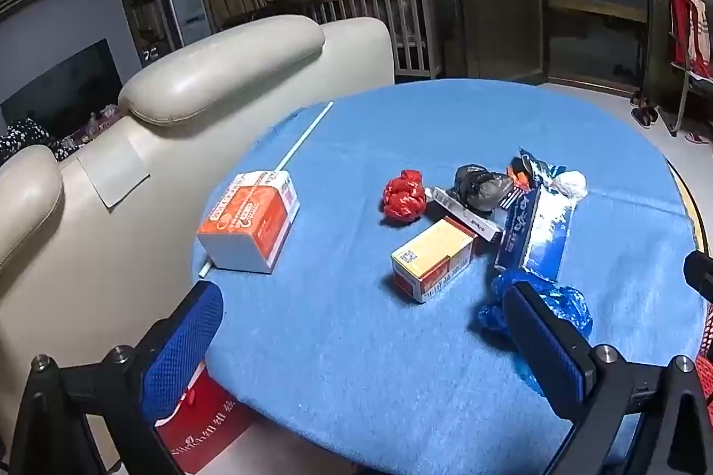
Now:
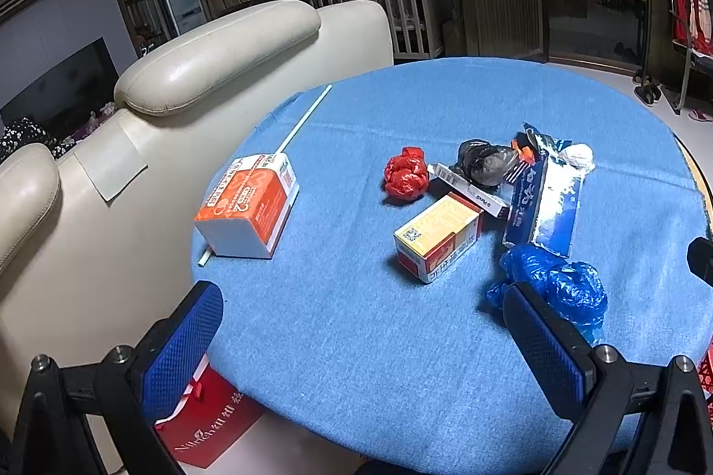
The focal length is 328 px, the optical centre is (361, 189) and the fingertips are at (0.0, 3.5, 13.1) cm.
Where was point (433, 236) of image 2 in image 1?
[429, 258]
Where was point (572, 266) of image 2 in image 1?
[559, 291]
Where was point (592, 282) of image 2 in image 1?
[578, 307]
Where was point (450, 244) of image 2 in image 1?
[445, 266]
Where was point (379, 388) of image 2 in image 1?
[373, 402]
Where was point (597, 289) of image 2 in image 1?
[582, 313]
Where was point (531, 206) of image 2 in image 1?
[523, 232]
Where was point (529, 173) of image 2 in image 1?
[523, 200]
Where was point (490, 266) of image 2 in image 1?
[482, 288]
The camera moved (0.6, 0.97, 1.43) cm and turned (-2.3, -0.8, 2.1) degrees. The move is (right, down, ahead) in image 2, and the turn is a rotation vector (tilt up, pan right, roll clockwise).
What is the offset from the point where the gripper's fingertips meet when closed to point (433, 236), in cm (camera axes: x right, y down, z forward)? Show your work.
In image 1: (429, 258)
Lens distortion: small
With the camera's turn undone = (429, 258) rotated by (2.3, 0.8, -2.1) degrees = (436, 242)
Shift in y = 242 − 236 = 6 px, too small to triangulate
Depth ≈ 31.4 cm
Right of the camera ≈ 7.1 cm
Down from the camera ≈ 4.6 cm
Offset = (right, down, depth) − fingertips = (7.1, 4.6, 31.4) − (0.0, 3.5, 13.1) = (7.1, 1.1, 18.3) cm
If I closed now, would that point be between the fingertips? no
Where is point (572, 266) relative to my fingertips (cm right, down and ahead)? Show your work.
In image 1: (559, 291)
Lens distortion: too large to triangulate
Depth ≈ 23.3 cm
Right of the camera ≈ 18.0 cm
Down from the camera ≈ 6.6 cm
Offset = (right, down, depth) − fingertips = (18.0, 6.6, 23.3) − (0.0, 3.5, 13.1) = (18.0, 3.1, 10.2) cm
If I closed now, would that point be between the fingertips? no
